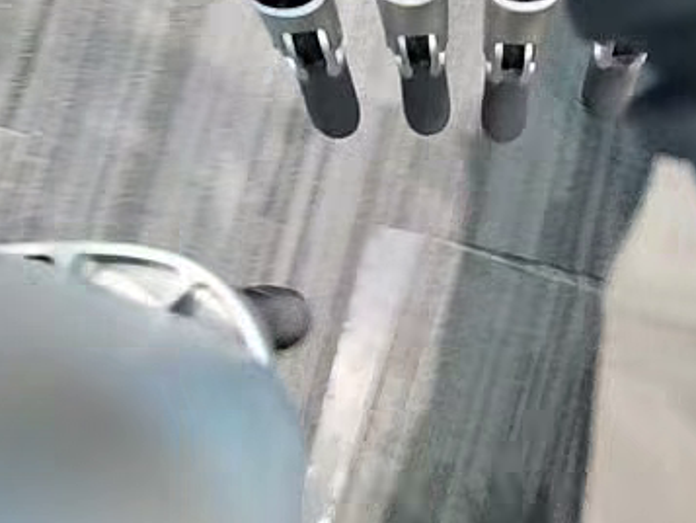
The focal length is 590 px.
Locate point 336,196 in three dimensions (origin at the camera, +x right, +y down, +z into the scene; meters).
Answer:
(-0.010, -0.064, 0.579)

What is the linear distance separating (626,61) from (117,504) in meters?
0.160

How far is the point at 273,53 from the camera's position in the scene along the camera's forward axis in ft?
1.876

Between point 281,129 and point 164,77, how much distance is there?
4.51 inches

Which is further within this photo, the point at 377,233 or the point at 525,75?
the point at 377,233

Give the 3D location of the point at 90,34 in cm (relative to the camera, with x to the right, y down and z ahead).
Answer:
(-23.1, -20.9, 56.8)

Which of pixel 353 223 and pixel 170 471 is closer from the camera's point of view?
pixel 170 471

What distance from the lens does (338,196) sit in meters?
0.579

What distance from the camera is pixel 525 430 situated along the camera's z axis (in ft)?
1.945

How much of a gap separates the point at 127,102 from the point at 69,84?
51 millimetres

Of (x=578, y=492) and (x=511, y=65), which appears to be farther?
(x=578, y=492)

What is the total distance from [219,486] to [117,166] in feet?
1.462

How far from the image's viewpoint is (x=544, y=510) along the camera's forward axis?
599mm

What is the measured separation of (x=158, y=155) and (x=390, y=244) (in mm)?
230

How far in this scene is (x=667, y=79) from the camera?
2.20 inches

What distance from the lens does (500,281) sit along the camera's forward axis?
1.916 ft

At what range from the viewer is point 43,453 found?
0.146 metres

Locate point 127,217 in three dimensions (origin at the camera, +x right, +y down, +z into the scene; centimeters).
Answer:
(-19.6, -4.2, 57.5)

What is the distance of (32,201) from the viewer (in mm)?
573

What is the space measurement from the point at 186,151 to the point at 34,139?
127 mm

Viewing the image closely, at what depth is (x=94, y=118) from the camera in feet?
1.873
